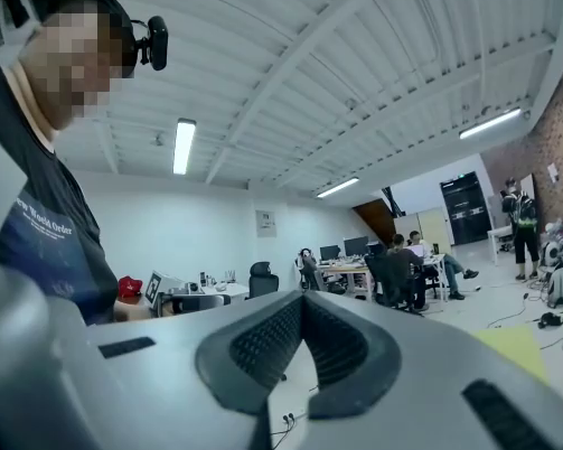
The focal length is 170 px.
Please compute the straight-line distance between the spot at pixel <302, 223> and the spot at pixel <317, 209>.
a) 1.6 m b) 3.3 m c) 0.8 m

c

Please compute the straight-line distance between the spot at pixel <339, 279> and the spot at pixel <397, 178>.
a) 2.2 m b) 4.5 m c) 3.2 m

c

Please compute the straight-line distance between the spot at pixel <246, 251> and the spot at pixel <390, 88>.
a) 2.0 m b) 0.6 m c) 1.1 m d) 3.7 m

d

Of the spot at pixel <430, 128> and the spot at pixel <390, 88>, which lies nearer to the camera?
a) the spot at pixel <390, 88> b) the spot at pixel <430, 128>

a

